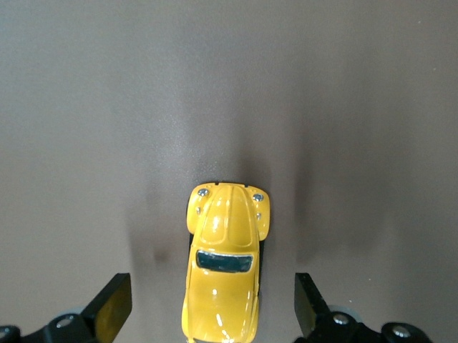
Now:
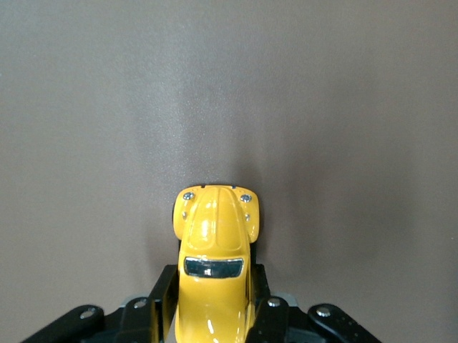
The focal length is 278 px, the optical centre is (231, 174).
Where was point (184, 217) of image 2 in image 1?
moved
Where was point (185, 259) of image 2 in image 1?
moved
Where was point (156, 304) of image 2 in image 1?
on the gripper
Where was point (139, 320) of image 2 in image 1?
on the gripper
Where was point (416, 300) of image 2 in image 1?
out of view
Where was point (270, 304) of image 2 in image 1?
on the gripper
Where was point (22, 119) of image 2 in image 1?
out of view
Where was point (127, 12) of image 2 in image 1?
out of view
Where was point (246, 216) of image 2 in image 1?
moved
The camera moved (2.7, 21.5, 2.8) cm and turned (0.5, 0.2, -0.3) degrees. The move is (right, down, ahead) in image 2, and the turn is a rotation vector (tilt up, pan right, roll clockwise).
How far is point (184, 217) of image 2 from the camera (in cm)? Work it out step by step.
Same point in image 1: it moved, so can't triangulate
Depth by eye ≈ 14.4 cm
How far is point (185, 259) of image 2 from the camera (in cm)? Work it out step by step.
Same point in image 1: it moved, so can't triangulate
Depth by eye ≈ 13.6 cm
